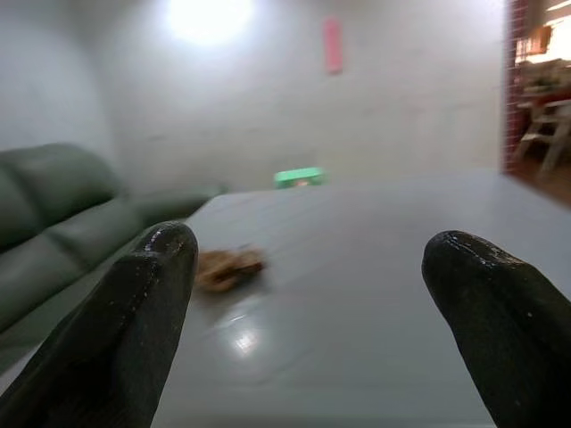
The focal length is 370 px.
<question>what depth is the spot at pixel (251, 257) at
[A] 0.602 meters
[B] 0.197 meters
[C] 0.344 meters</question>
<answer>[A] 0.602 meters</answer>
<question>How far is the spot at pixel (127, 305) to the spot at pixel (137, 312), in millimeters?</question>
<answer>2 millimeters</answer>
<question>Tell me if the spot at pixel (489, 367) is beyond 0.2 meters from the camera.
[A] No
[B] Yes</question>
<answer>[A] No</answer>
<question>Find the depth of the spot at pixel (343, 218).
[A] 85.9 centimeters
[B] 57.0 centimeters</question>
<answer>[A] 85.9 centimeters</answer>
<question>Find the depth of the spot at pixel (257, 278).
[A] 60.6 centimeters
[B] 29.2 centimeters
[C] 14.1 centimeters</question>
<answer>[A] 60.6 centimeters</answer>
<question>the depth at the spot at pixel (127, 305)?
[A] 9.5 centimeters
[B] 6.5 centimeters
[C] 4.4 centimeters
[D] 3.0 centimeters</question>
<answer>[B] 6.5 centimeters</answer>
